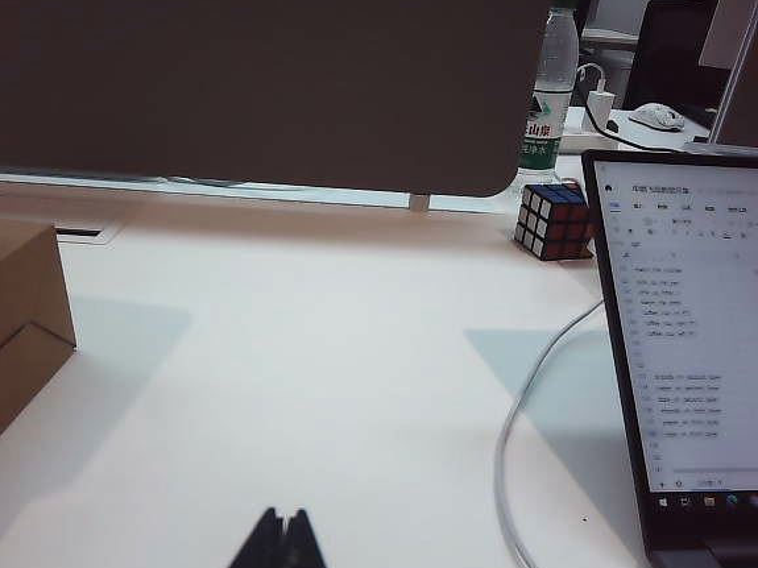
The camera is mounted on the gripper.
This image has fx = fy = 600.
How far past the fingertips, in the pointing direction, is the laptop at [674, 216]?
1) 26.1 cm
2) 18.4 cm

1) 26.1 cm

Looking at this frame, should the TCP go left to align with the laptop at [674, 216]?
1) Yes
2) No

2) No

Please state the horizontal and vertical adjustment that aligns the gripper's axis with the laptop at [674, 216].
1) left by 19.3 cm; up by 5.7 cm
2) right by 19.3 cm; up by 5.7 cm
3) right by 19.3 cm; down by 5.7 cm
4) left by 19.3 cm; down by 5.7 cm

3) right by 19.3 cm; down by 5.7 cm

